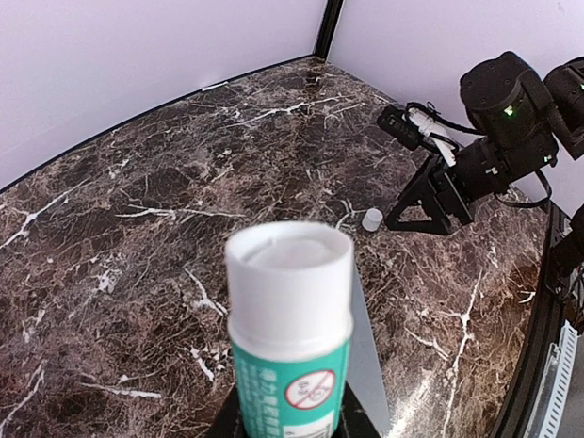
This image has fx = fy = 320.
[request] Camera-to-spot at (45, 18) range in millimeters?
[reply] 285 mm
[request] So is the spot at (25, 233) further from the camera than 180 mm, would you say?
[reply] yes
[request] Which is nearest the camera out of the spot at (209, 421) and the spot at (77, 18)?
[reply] the spot at (209, 421)
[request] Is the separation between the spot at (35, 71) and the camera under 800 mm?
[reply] yes
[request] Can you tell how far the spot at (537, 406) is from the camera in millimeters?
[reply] 305 mm
